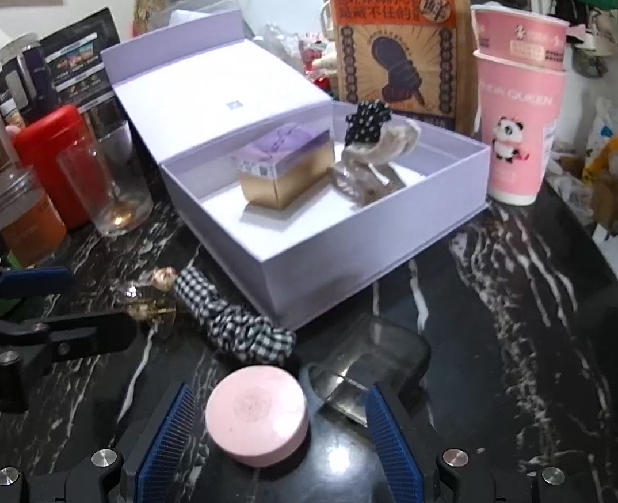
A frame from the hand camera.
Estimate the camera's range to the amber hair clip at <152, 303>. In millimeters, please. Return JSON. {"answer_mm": 223}
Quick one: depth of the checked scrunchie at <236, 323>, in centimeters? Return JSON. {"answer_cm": 18.7}
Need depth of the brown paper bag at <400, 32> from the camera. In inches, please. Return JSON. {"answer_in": 12.7}
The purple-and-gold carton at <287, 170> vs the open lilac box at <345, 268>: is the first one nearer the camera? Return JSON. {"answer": false}
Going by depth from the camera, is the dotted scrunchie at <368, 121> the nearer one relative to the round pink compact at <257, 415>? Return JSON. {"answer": false}
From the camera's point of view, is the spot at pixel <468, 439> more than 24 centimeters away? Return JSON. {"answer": false}
